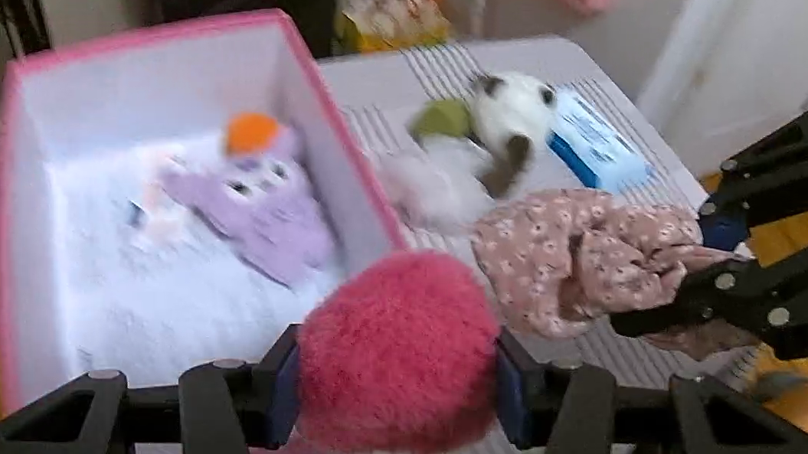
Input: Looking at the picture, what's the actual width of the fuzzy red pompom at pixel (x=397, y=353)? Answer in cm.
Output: 4.5
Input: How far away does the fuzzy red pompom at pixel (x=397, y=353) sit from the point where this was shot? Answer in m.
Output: 0.125
